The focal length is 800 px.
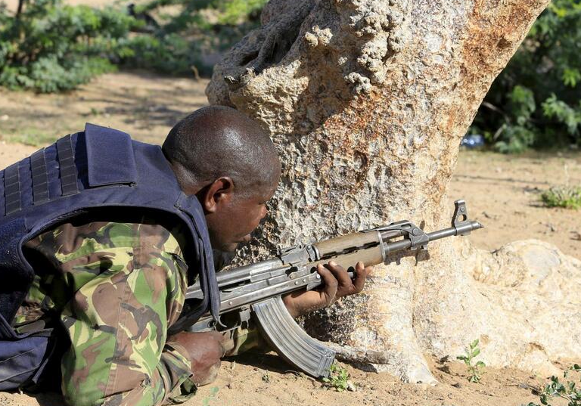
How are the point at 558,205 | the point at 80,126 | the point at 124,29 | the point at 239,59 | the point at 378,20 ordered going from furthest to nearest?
the point at 124,29 → the point at 80,126 → the point at 558,205 → the point at 239,59 → the point at 378,20

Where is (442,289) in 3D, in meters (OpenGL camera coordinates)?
(0.72, -0.41, -3.80)

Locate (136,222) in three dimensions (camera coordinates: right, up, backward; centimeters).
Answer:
(-51, -7, -263)

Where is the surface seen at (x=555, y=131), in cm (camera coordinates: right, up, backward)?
(299, 80, -904)

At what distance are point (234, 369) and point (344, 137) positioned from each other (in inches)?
42.7

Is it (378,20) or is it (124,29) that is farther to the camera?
(124,29)

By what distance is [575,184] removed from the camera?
744 cm

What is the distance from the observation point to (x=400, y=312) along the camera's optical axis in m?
3.59

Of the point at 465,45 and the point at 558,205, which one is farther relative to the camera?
the point at 558,205

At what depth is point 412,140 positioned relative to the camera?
345cm

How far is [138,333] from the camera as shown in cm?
253

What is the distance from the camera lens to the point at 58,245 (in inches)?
101

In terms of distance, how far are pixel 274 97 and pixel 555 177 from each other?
5.03 metres

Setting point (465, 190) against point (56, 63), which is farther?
point (56, 63)

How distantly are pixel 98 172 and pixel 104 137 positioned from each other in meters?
0.18

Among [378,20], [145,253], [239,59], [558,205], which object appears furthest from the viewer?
[558,205]

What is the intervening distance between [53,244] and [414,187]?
1643 millimetres

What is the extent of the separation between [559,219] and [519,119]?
2.61 m

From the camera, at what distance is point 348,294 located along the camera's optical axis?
3.37 meters

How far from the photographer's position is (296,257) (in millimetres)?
3249

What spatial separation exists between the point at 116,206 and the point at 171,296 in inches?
13.8

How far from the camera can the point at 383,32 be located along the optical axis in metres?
3.17

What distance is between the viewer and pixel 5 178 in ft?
9.11
